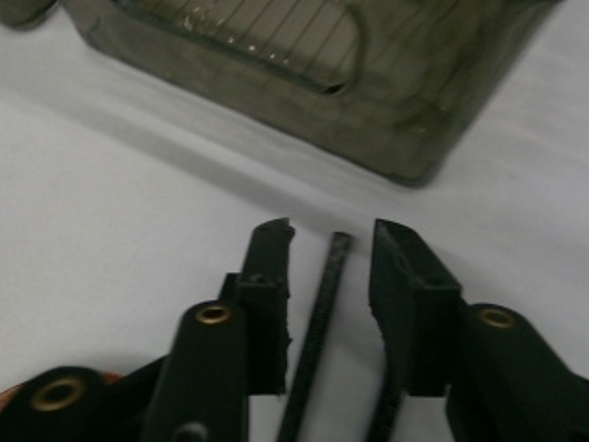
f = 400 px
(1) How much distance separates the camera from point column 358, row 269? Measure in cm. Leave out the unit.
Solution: 12.8
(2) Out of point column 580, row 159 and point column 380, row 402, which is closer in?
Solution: point column 380, row 402
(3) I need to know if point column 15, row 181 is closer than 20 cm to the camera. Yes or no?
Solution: yes
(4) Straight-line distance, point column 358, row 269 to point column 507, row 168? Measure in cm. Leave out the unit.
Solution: 6.7
